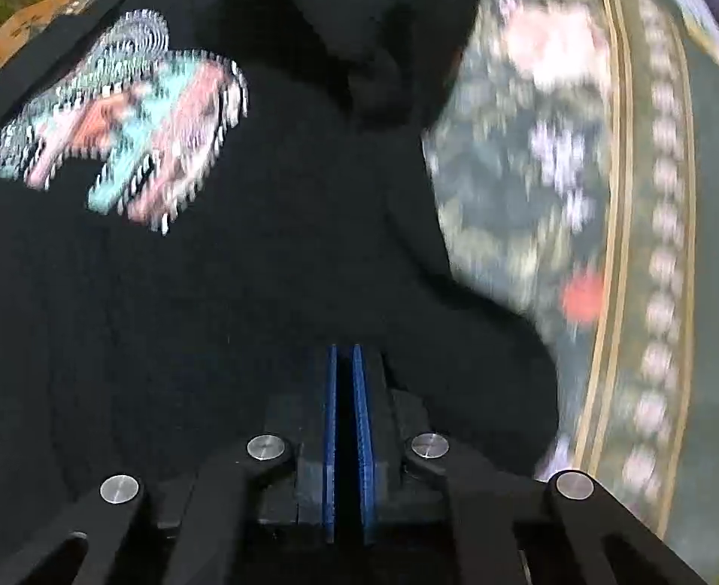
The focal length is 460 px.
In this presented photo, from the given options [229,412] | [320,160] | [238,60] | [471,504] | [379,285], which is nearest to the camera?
[471,504]

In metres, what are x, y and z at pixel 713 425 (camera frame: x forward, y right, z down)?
(0.114, 0.115, 0.046)

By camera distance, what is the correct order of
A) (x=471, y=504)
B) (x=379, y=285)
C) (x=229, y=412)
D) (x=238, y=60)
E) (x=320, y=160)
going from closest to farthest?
(x=471, y=504)
(x=229, y=412)
(x=379, y=285)
(x=320, y=160)
(x=238, y=60)

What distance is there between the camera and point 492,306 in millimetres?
137

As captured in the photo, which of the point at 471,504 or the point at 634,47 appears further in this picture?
the point at 634,47

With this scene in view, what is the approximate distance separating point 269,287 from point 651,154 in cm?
15.0

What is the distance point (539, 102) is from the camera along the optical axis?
16.9 cm

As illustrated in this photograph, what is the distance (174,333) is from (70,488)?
6.1cm

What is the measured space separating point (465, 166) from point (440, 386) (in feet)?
0.281

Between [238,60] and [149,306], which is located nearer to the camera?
[149,306]

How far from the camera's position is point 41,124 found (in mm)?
194

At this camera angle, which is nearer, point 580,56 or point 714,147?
point 714,147

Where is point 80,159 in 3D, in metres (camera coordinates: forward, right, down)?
(0.183, -0.132, -0.060)

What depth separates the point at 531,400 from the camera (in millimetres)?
125

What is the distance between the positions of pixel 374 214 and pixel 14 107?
236 millimetres

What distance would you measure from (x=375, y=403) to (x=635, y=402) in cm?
9.0

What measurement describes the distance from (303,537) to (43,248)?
0.506 ft

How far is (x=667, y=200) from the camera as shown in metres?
0.140

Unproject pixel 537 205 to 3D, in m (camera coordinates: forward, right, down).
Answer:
(0.156, 0.064, -0.030)

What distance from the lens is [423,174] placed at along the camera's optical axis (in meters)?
0.163

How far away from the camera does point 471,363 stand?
13.0 centimetres

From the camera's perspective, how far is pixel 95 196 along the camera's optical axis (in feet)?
0.567

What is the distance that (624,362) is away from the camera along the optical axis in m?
0.130
